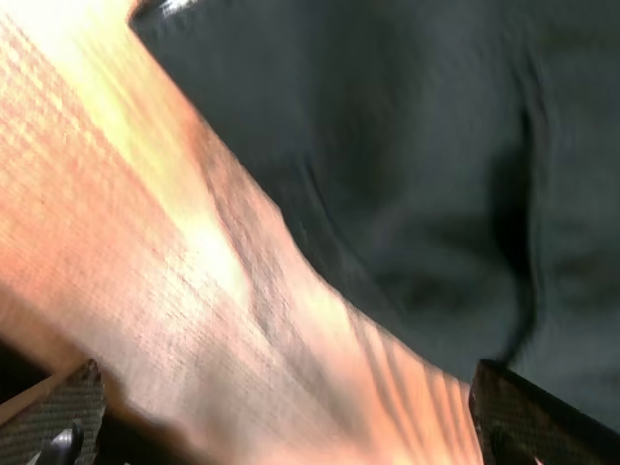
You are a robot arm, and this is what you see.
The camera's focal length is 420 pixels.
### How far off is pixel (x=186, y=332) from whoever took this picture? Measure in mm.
About 153 mm from the camera.

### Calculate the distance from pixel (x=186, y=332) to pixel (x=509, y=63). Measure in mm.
The distance is about 133 mm.

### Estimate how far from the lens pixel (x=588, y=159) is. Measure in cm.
Looks like 12.8 cm.

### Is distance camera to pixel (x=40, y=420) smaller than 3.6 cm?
Nope

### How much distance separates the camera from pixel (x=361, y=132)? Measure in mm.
Pixel (x=361, y=132) sits about 113 mm away.

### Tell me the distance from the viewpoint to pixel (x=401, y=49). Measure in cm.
That's 10.1 cm.

